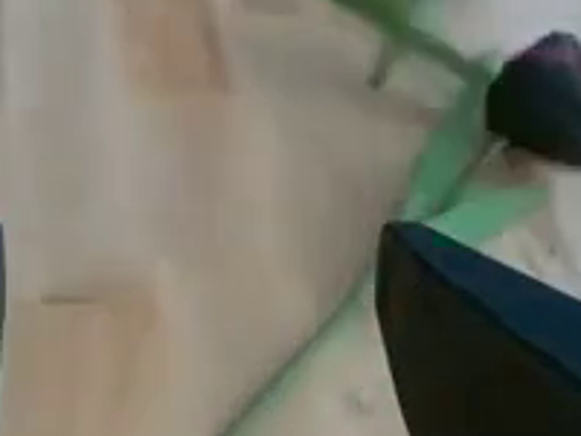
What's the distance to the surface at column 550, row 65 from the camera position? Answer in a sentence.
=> The surface at column 550, row 65 appears at a camera distance of 35.7cm.
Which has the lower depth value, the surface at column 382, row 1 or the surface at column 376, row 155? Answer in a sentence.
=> Between the surface at column 382, row 1 and the surface at column 376, row 155, the one more in the foreground is the surface at column 376, row 155.
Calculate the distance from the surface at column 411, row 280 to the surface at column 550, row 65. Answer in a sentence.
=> The direct distance between the surface at column 411, row 280 and the surface at column 550, row 65 works out to 27.4cm.
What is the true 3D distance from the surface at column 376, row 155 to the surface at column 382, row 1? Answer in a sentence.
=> Measured point to point, the surface at column 376, row 155 and the surface at column 382, row 1 are 9.8cm apart.
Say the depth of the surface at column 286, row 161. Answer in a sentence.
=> The surface at column 286, row 161 has a depth from the camera of 34.0cm.
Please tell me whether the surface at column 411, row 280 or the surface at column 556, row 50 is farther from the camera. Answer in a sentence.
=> Measured from the camera, the farther of the surface at column 411, row 280 and the surface at column 556, row 50 is the surface at column 556, row 50.
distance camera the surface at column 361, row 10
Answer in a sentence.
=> The surface at column 361, row 10 lies at roughly 41.2cm from the camera.
